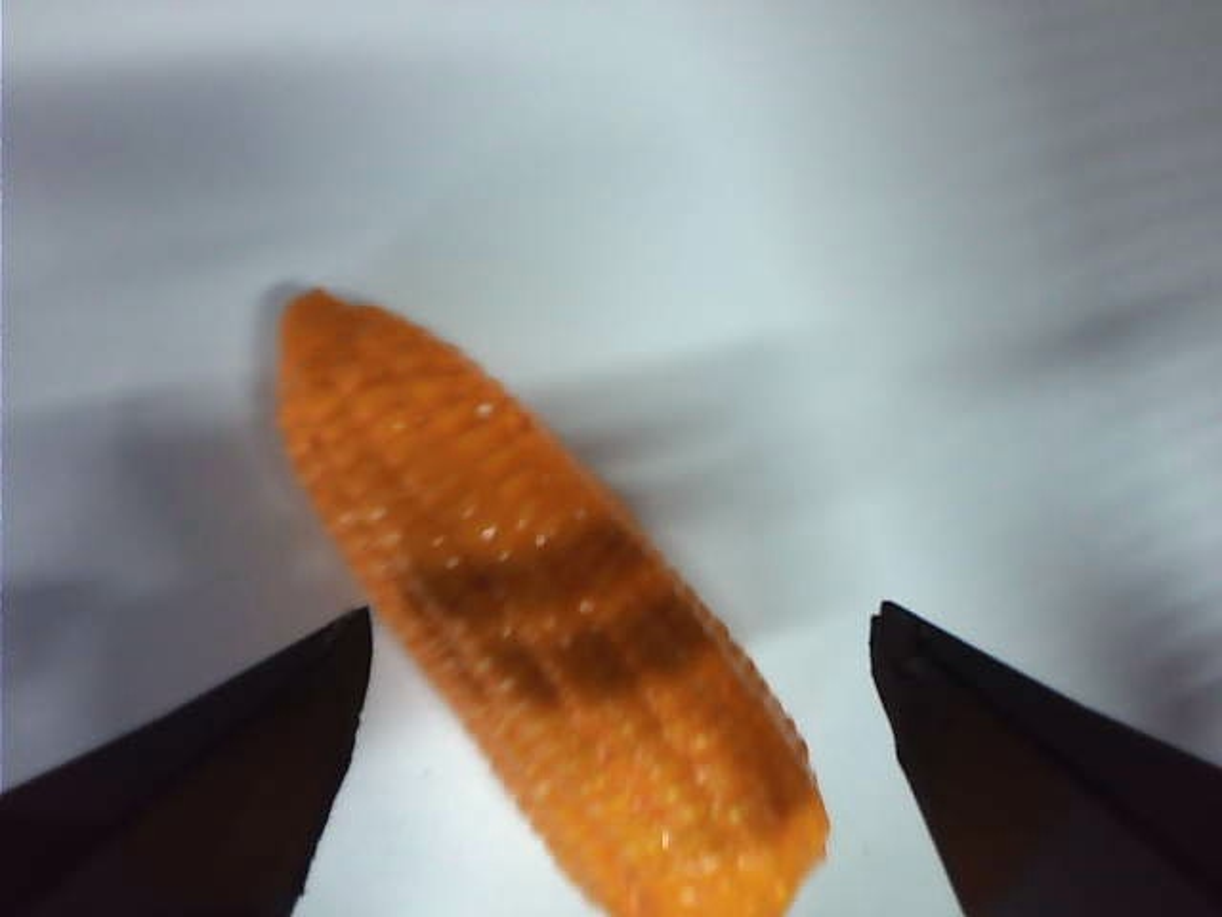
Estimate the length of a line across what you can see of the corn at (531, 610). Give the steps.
Actual size ≈ 4.3 cm
Edge pixels: (434, 680), (641, 532)
Size in pixels = √((641 - 434)² + (680 - 532)²) = 254 px
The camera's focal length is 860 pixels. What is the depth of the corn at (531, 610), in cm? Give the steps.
Distance = focal length · actual size / size in pixels = 860 · 4.3 / 254 = 14.6 cm
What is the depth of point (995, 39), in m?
0.240
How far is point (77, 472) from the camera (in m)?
0.164
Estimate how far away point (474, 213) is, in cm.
19.3
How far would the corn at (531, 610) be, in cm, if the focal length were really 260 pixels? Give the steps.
Distance = focal length · actual size / size in pixels = 260 · 4.3 / 254 = 4.4 cm
